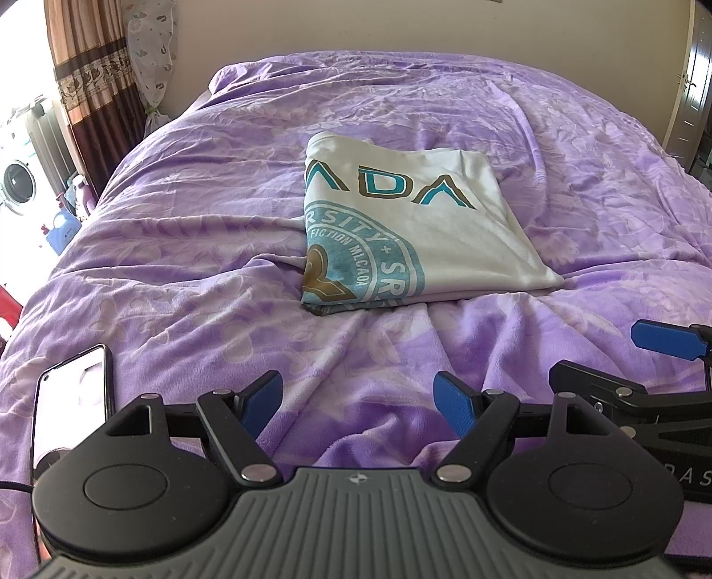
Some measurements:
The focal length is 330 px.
more distant: point <196, 422> or point <538, 107>:
point <538, 107>
more distant: point <79, 204> or point <605, 141>:
point <79, 204>
more distant: point <94, 307> or point <523, 69>:
point <523, 69>
estimated depth of point <324, 163>:
396 millimeters
